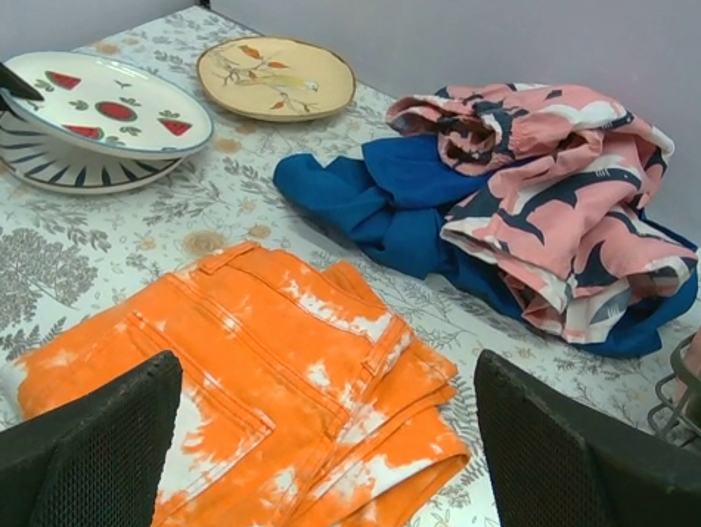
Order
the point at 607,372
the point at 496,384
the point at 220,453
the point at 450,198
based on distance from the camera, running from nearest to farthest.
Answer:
the point at 496,384
the point at 220,453
the point at 607,372
the point at 450,198

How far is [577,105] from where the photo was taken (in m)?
0.546

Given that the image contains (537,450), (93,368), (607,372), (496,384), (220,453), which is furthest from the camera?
(607,372)

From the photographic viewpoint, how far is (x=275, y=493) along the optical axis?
354 mm

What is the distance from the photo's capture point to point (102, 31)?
819mm

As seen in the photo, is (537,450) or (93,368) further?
(93,368)

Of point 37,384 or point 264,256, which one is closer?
point 37,384

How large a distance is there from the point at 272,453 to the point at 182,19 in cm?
70.7

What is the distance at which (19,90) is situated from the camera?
1.691 feet

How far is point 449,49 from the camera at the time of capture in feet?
2.407

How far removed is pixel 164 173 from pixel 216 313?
213 millimetres

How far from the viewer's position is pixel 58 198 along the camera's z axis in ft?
1.811

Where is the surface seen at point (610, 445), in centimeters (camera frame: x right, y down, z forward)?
(3.9, 2.7, 8.6)

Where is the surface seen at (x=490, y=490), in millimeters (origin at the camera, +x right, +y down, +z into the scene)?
(100, 163, 410)

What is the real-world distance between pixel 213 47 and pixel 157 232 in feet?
1.064

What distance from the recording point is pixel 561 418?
0.320ft

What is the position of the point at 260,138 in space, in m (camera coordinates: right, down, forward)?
(-0.104, -0.144, 0.672)

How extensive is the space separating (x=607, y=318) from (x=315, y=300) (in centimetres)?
25.3

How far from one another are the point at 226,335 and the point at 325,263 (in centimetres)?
14.7

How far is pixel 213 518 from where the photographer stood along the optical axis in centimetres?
33.9

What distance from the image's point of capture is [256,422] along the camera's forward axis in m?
0.385

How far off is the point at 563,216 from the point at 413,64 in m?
0.362

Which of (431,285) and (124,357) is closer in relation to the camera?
(124,357)
